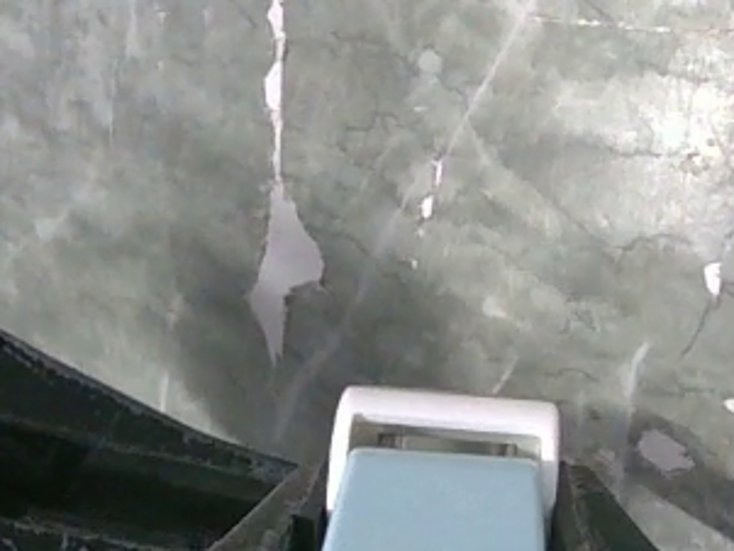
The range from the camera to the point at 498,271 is 16 cm.
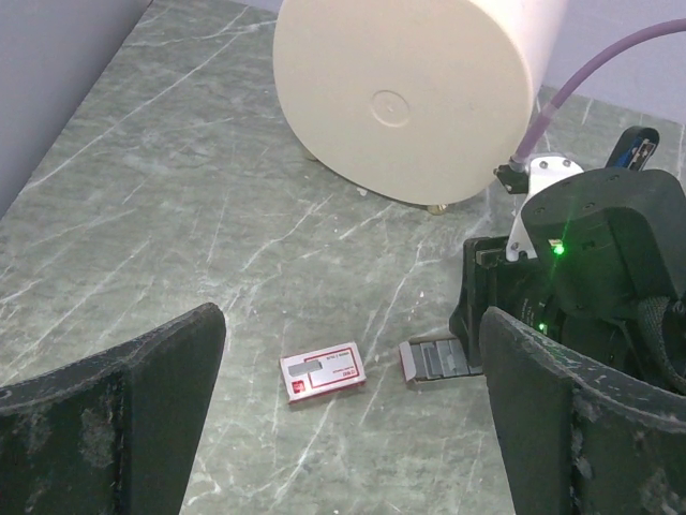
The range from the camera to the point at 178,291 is 43 cm.
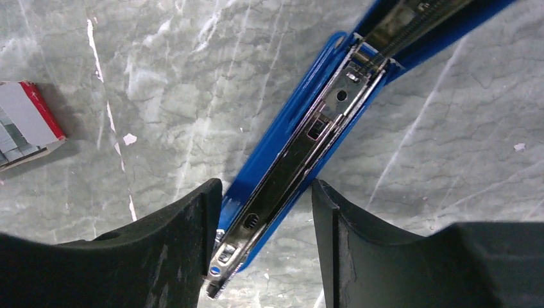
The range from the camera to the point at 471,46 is 12 cm.
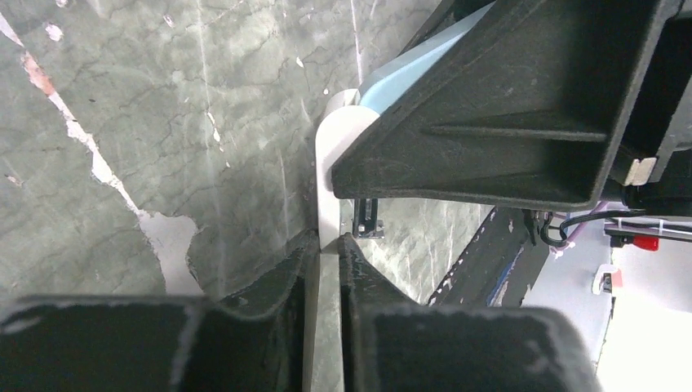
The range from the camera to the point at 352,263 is 11 cm.
